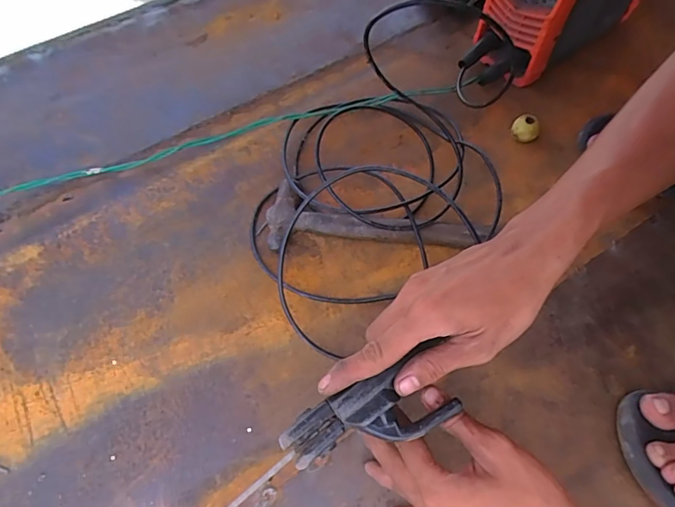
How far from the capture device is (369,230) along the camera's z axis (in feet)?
1.630

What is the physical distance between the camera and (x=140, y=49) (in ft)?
2.242

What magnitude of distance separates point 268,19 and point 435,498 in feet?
2.308

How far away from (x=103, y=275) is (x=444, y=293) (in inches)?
14.78

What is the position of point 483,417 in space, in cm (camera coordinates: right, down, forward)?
(13.5, 15.1, 41.7)

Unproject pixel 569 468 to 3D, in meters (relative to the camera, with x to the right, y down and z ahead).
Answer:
(0.201, 0.186, 0.394)

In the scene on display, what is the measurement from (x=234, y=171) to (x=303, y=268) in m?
0.163

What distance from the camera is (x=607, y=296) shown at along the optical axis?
1.571 ft

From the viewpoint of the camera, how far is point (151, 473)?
39.5cm

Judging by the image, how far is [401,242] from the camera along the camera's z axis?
0.505 metres

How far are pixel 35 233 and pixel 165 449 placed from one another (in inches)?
11.73

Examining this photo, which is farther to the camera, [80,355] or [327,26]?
[327,26]

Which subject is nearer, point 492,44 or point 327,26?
point 492,44

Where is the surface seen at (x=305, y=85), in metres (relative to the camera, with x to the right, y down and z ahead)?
(-0.045, -0.236, 0.635)

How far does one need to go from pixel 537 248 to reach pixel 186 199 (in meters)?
0.399

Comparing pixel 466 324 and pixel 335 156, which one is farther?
pixel 335 156

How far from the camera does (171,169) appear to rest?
562 millimetres

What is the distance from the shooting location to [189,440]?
0.408 meters

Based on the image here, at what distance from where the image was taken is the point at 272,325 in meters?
0.464

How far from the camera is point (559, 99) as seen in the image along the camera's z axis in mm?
625

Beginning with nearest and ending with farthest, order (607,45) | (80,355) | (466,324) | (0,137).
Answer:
(466,324) < (80,355) < (0,137) < (607,45)

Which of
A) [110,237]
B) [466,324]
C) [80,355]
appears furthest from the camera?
[110,237]

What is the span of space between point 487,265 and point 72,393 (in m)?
0.395
